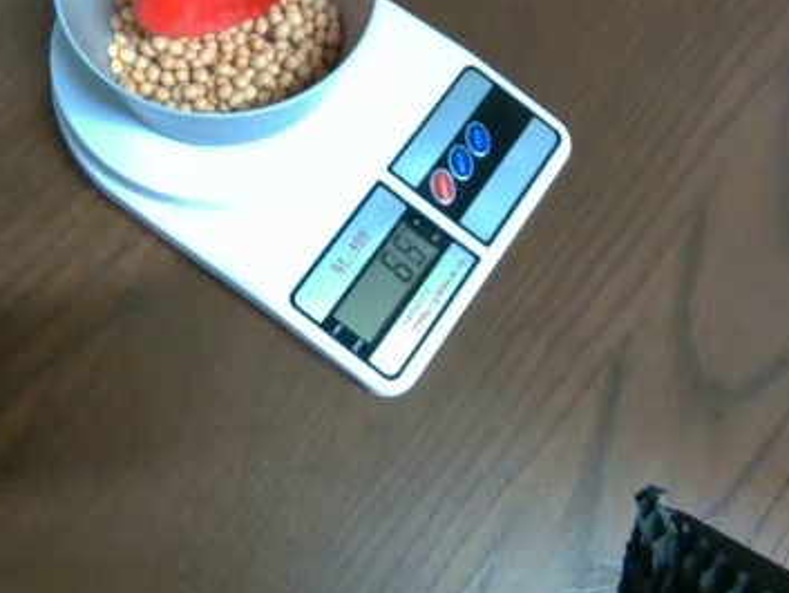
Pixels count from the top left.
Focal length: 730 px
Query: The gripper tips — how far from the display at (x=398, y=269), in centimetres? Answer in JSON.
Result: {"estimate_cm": 22.2}
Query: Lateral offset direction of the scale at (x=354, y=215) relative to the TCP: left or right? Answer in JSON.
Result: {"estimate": "right"}
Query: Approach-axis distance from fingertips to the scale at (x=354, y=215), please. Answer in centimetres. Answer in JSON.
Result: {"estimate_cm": 22.1}
